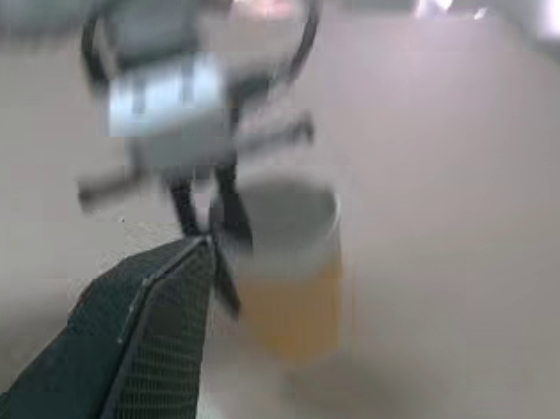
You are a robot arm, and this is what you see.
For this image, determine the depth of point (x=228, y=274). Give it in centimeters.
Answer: 37.3 centimeters.
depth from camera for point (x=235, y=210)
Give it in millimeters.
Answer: 362 millimeters.
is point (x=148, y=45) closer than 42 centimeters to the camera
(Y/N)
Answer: Y.
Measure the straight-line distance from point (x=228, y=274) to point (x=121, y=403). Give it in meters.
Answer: 0.307 meters.
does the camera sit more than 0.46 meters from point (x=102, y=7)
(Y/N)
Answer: N.
